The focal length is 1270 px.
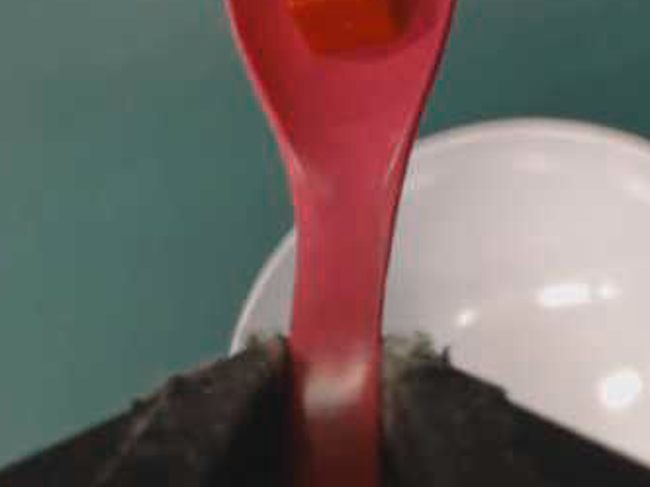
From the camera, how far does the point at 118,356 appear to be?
44.7 cm

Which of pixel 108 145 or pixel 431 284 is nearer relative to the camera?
pixel 431 284

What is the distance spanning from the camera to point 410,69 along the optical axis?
0.548 feet

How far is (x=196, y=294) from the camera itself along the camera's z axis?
450 millimetres

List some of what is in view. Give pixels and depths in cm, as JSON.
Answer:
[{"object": "pink spoon", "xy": [341, 124], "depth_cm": 16.7}, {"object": "white bowl", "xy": [611, 302], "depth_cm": 37.7}]

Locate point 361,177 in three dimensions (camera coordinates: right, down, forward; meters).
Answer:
(0.005, -0.009, 0.164)

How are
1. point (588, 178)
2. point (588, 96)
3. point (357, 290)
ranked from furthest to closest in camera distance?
point (588, 96), point (588, 178), point (357, 290)

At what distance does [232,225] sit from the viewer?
1.510 ft

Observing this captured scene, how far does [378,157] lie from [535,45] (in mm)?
308

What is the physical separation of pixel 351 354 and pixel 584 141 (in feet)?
0.713

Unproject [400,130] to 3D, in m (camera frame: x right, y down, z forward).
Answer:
(0.010, -0.015, 0.165)

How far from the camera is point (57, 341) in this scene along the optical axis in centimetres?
45.9

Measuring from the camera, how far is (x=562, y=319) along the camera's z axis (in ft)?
1.267

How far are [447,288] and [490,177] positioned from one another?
4.0 centimetres

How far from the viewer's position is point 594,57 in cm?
44.9

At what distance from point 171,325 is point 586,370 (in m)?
0.149

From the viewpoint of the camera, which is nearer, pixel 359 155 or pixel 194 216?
pixel 359 155

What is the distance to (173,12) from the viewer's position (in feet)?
1.712
